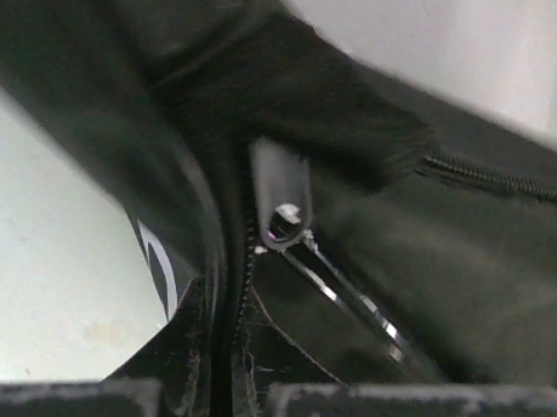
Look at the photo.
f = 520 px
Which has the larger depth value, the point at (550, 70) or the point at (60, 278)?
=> The point at (550, 70)
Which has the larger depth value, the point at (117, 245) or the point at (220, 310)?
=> The point at (117, 245)
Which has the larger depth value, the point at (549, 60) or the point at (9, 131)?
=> The point at (549, 60)
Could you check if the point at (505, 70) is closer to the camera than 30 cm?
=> No
